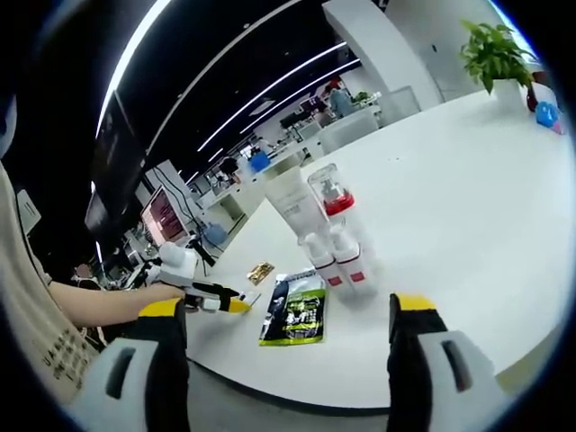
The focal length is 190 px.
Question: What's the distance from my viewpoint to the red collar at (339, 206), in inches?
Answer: approximately 8.4 in

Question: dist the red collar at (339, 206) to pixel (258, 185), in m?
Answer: approximately 2.695 m

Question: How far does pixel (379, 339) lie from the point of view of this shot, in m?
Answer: approximately 0.160 m

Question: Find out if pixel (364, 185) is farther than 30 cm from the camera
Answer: yes

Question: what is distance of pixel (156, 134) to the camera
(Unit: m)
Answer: approximately 2.814 m

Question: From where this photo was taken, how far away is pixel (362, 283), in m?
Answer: approximately 0.204 m

